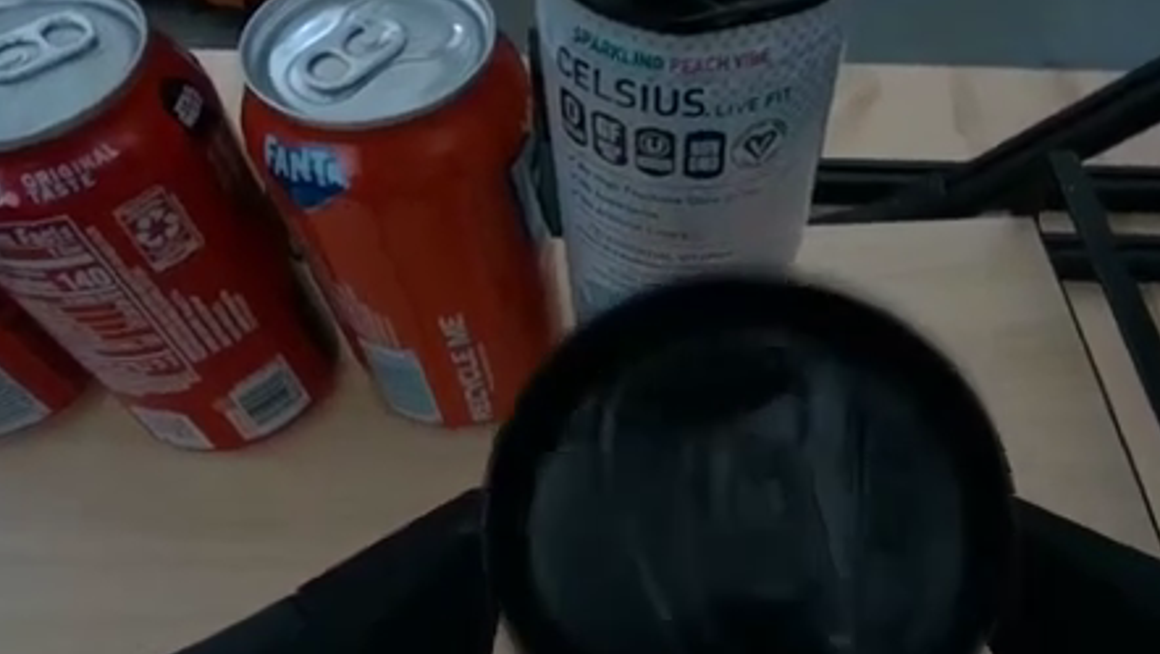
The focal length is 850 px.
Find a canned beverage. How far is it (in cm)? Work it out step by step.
Pixel: (741, 510)
Opposite edges: (486, 527), (1014, 527)
Apparent size = 1014 - 486 = 528 px
Physical size: about 5.9 cm
Distance from the camera = focal length * physical size / apparent size = 850 * 5.9 / 528 = 9.5 cm
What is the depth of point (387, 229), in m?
0.19
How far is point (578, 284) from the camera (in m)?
0.20
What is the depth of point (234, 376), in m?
0.23
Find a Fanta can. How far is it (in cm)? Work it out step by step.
Pixel: (413, 169)
Opposite edges: (275, 205), (513, 183)
Apparent size = sqrt((513 - 275)^2 + (205 - 183)^2) = 239 px
Physical size: about 5.2 cm
Distance from the camera = focal length * physical size / apparent size = 850 * 5.2 / 239 = 18.5 cm
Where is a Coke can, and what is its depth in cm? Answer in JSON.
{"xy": [61, 198], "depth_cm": 17.2}
